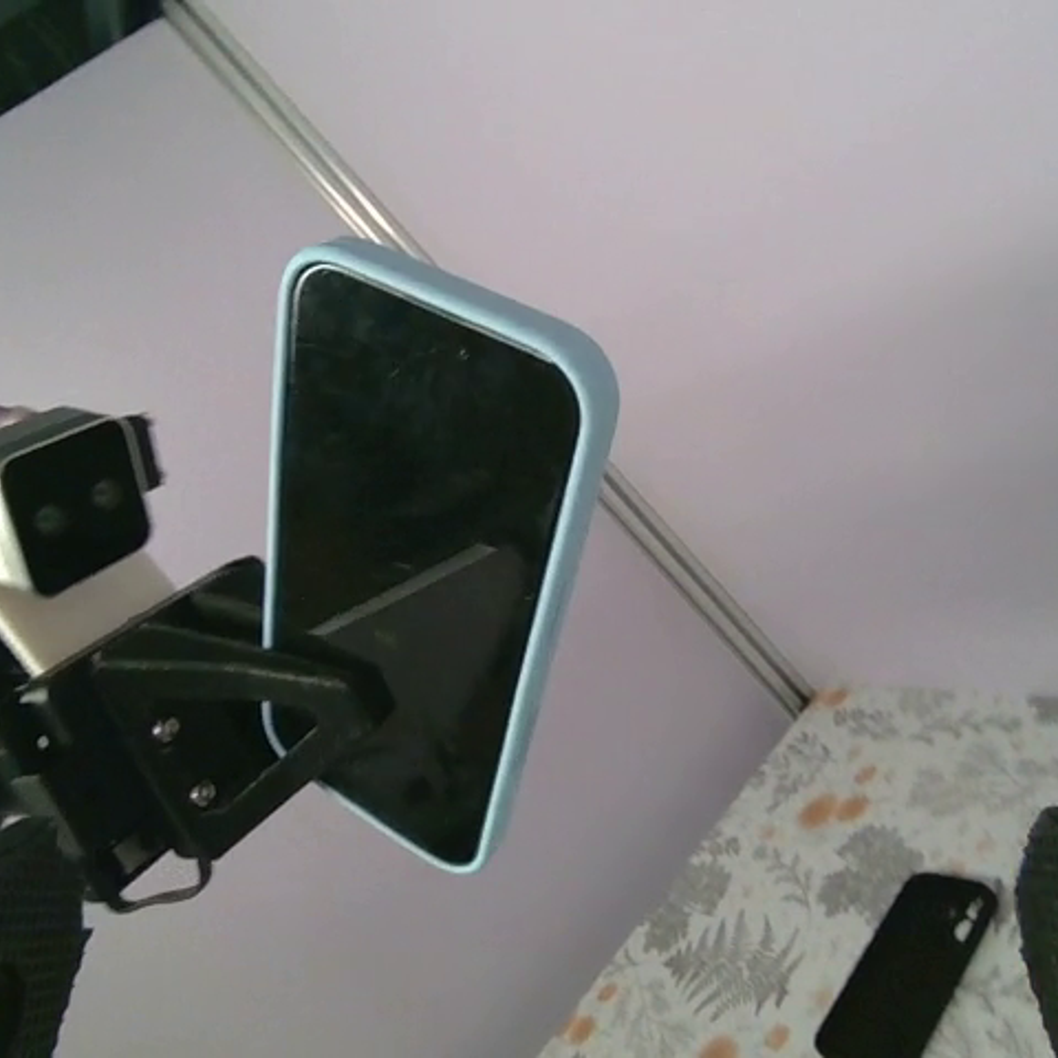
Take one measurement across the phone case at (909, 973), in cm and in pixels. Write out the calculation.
True span ~ 6.5 cm
Edge pixels: (864, 950), (950, 994)
Span in pixels = sqrt((950 - 864)**2 + (994 - 950)**2) = 97 px
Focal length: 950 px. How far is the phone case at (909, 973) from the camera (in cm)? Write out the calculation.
Depth = focal length * true span / span in pixels = 950 * 6.5 / 97 = 63.7 cm
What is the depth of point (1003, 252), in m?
0.507
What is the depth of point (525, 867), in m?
0.934
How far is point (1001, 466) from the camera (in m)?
0.618
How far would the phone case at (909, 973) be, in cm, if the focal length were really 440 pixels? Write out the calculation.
Depth = focal length * true span / span in pixels = 440 * 6.5 / 97 = 29.5 cm
